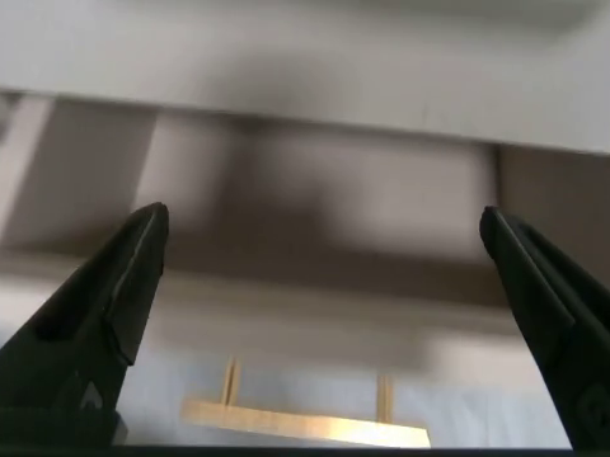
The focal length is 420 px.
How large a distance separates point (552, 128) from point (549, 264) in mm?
109

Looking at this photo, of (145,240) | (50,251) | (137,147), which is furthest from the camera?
(137,147)

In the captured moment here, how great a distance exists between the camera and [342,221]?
352mm

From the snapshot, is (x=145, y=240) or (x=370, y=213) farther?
(x=370, y=213)

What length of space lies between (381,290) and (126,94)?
0.246 m

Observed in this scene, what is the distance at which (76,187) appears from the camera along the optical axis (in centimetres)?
26.7

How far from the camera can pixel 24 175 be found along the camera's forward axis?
220mm

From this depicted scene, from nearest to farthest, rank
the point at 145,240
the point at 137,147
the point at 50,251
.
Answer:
the point at 145,240 → the point at 50,251 → the point at 137,147

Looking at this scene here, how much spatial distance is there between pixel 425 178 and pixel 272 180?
0.131 m

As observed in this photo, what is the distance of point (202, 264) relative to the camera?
34.7 centimetres

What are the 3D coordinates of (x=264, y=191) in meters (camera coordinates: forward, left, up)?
(0.360, 0.035, 0.033)

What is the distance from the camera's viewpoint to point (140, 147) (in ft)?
1.141

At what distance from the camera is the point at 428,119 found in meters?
0.180

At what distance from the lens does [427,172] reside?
1.172ft

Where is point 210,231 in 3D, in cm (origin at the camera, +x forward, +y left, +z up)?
(35.3, 8.1, -0.3)

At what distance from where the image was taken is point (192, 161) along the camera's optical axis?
363 mm

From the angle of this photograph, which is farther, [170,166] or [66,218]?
[170,166]

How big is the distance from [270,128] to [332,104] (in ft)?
0.672

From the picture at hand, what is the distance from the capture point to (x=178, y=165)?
362 millimetres

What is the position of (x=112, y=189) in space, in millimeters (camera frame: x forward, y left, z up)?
(313, 147, 30)

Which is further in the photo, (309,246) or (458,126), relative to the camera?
(309,246)

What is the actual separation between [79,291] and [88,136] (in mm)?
224

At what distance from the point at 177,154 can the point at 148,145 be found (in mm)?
26
